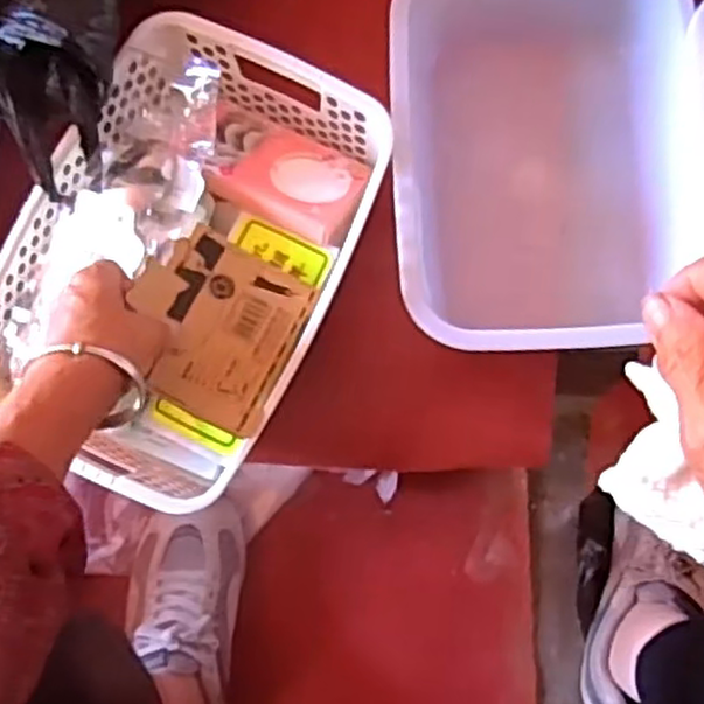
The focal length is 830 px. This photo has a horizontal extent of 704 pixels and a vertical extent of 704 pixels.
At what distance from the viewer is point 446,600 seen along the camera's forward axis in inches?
28.73

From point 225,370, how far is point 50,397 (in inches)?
5.74

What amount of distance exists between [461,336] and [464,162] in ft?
0.562

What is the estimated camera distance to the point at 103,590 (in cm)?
73.3

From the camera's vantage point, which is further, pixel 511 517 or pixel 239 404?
pixel 511 517

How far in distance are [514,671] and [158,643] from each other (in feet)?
1.002

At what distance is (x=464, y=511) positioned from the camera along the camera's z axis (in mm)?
750

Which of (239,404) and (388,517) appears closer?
(239,404)

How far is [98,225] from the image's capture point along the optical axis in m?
0.557

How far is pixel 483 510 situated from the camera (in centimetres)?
74.9

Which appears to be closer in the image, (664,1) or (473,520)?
(664,1)

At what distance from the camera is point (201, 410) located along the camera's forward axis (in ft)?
1.717

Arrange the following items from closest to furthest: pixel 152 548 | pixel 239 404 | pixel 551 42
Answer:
pixel 239 404, pixel 551 42, pixel 152 548

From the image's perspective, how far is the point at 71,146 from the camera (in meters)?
0.569

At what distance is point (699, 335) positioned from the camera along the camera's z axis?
25.7cm

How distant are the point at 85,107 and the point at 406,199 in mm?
216

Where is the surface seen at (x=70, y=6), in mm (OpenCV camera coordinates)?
(-174, -213, 543)

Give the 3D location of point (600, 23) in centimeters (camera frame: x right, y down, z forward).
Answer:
(18.4, -24.1, 62.6)

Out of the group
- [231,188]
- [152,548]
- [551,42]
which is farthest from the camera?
[152,548]

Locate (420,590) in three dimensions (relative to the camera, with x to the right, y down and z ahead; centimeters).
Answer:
(6.2, 21.4, 73.2)

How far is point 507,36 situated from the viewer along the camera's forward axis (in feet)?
2.099

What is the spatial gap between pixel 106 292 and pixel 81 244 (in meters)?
0.101

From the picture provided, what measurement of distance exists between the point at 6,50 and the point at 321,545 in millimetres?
454
